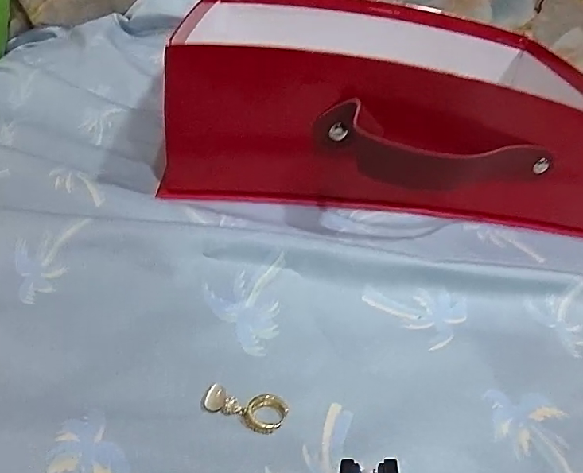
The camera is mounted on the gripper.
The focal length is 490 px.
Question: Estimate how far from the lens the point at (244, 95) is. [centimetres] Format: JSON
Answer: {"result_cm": 25.2}

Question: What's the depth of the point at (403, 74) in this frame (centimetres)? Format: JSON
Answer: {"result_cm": 24.6}

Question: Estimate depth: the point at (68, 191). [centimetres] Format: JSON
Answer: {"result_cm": 27.7}

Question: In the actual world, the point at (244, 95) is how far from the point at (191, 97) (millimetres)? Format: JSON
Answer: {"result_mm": 28}

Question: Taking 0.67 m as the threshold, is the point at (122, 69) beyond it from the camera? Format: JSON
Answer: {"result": false}

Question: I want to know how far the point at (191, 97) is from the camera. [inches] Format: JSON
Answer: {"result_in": 9.9}

